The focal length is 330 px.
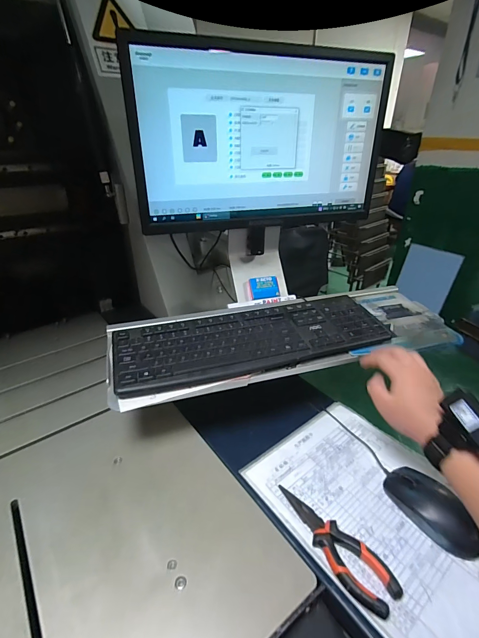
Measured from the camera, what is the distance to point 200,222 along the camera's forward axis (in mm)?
567

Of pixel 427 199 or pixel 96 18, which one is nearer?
pixel 96 18

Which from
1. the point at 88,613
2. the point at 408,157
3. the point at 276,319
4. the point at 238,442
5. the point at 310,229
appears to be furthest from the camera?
the point at 310,229

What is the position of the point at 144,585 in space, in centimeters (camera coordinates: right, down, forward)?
(-9.7, 27.2, 33.6)

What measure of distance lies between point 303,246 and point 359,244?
1.358 feet

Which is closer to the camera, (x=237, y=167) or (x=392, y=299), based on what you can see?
(x=237, y=167)

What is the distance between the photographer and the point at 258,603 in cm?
32.7

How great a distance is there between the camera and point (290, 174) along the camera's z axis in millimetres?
572

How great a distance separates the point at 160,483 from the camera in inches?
17.20

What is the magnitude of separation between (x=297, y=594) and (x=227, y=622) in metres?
0.07

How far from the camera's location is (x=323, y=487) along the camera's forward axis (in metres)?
0.44

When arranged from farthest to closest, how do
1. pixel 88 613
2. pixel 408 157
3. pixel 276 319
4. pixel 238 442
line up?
pixel 408 157, pixel 276 319, pixel 238 442, pixel 88 613

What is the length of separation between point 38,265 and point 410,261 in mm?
2309

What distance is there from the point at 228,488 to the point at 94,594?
17.3 centimetres

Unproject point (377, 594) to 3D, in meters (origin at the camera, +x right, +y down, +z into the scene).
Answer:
(0.143, 0.284, 0.340)

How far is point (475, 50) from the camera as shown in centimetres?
166.7

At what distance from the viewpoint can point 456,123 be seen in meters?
1.84

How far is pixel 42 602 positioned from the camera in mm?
324

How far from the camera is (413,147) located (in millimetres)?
2021

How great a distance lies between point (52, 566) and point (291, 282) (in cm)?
233.3

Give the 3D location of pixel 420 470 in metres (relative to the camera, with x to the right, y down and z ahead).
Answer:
(0.241, 0.202, 0.438)

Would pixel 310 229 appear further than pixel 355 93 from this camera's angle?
Yes

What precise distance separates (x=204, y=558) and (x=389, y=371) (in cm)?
31.0
